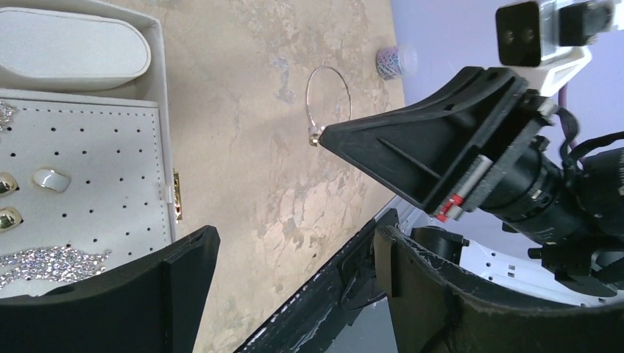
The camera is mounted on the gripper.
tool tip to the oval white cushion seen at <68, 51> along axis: 7 centimetres.
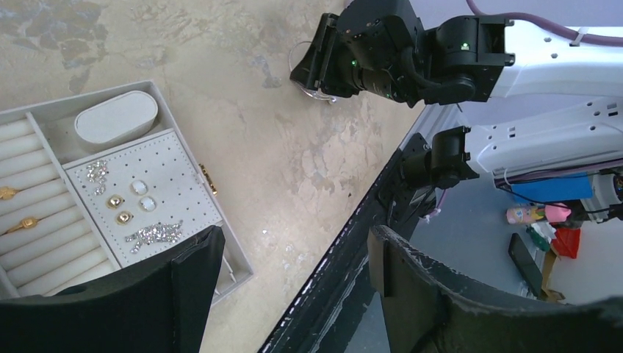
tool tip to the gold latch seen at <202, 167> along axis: 15 centimetres.
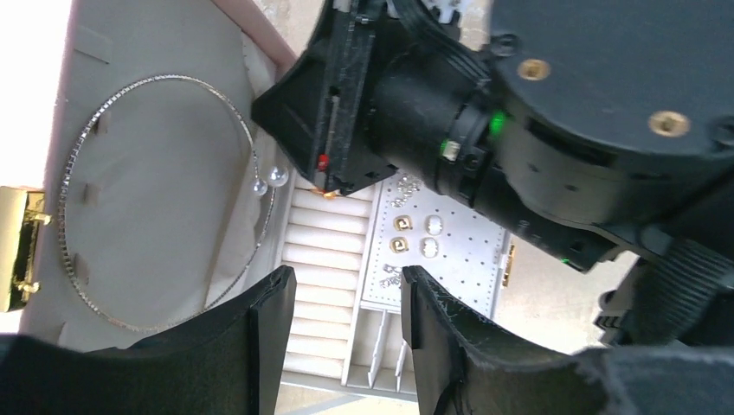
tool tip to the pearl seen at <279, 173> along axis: 12 centimetres.
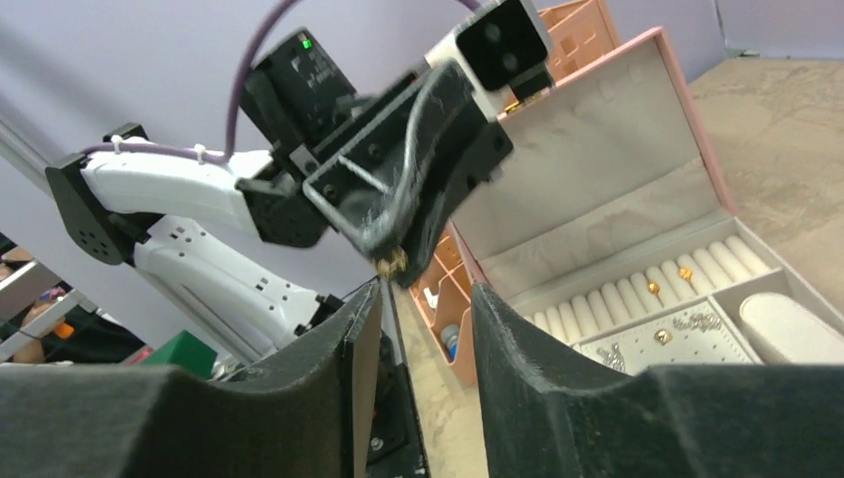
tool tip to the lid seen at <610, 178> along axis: 20 centimetres.
